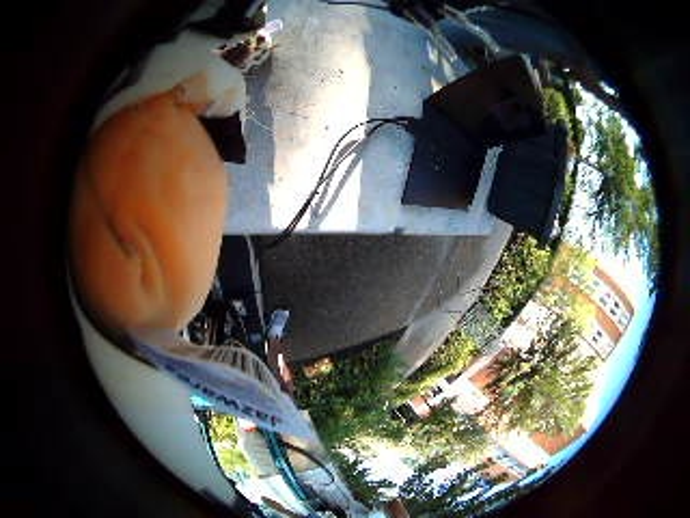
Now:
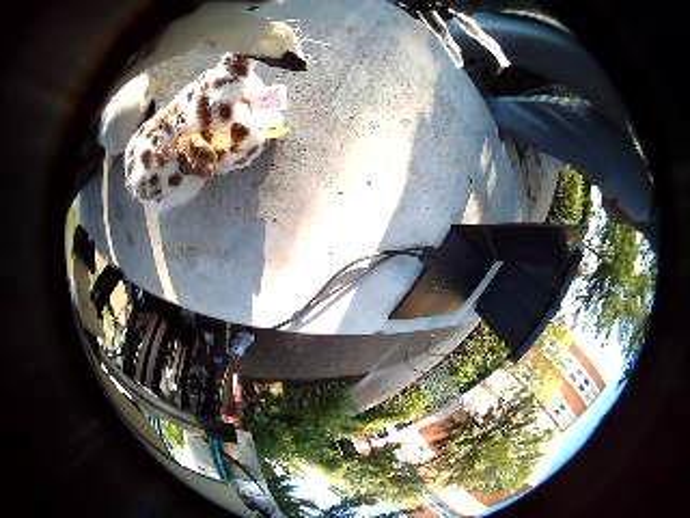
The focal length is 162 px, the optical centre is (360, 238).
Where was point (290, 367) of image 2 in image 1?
[331, 337]
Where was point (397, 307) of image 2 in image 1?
[406, 189]
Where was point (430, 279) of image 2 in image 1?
[427, 154]
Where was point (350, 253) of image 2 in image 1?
[343, 125]
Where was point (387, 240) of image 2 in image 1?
[371, 112]
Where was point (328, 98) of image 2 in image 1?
[298, 31]
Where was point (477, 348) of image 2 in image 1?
[505, 281]
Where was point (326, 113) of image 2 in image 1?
[299, 38]
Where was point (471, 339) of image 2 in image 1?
[497, 274]
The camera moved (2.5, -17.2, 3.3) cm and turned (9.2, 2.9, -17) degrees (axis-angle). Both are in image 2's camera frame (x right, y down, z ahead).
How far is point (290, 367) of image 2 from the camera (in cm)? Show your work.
In image 1: (331, 337)
Lens distortion: too large to triangulate
Estimated depth ≈ 112.1 cm
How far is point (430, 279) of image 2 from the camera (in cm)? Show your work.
In image 1: (427, 154)
Lens distortion: too large to triangulate
Estimated depth ≈ 32.0 cm
